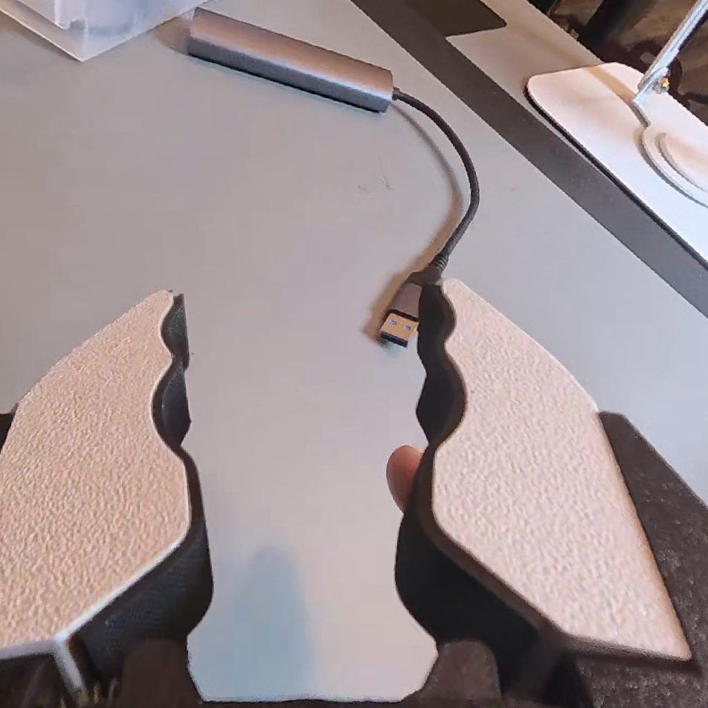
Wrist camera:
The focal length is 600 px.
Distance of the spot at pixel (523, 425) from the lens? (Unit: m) 0.092 m
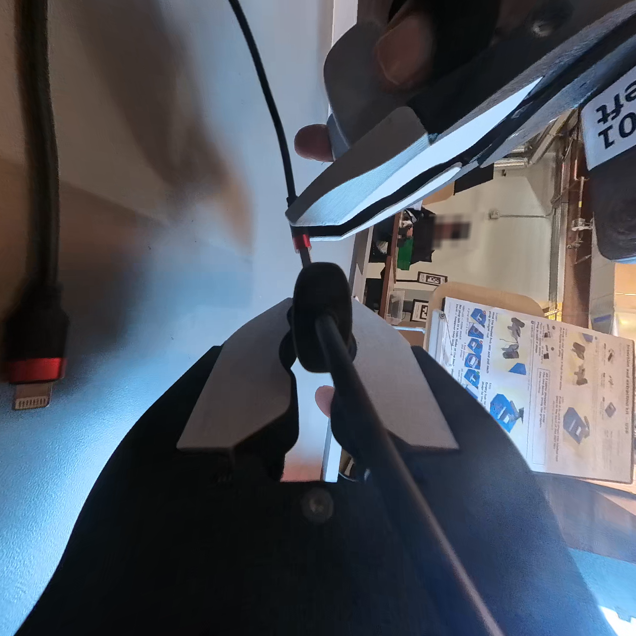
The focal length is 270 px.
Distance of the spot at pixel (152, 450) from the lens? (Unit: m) 0.062 m
